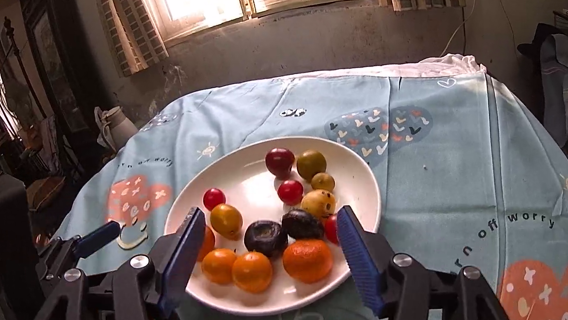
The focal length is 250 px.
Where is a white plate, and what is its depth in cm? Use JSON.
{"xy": [240, 174], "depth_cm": 37.0}
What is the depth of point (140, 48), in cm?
105.6
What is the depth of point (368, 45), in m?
0.948
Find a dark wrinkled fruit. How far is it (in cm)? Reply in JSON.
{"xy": [300, 224], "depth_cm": 23.2}
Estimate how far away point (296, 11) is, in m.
0.939
